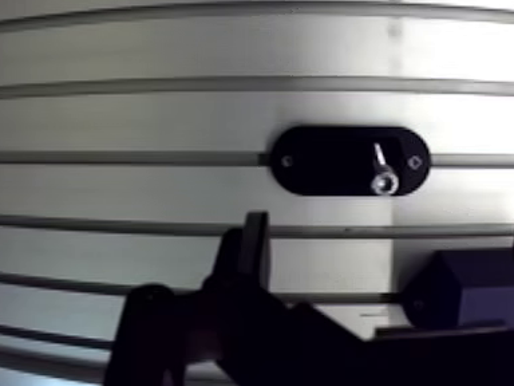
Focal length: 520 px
At full length, the black oval holder at pixel (323, 160) measures close to 0.109 meters.
The black oval holder at pixel (323, 160) has a width of 0.045 meters.
